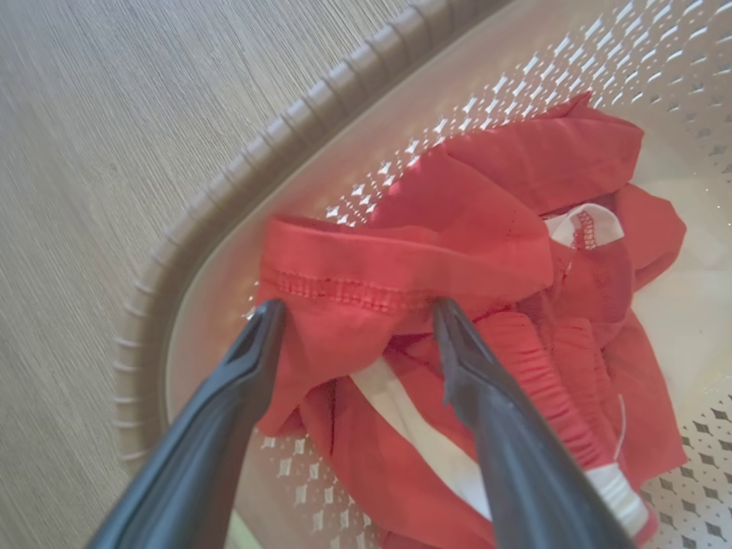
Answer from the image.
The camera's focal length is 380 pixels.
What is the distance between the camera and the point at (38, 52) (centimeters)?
Approx. 27.1 cm

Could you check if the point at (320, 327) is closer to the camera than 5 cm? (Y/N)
N

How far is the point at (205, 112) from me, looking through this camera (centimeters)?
Approx. 25.7 cm

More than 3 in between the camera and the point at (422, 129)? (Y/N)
Y

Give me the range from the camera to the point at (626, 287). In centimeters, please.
Approx. 15.9 cm

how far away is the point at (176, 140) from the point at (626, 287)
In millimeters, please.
Approx. 287 mm

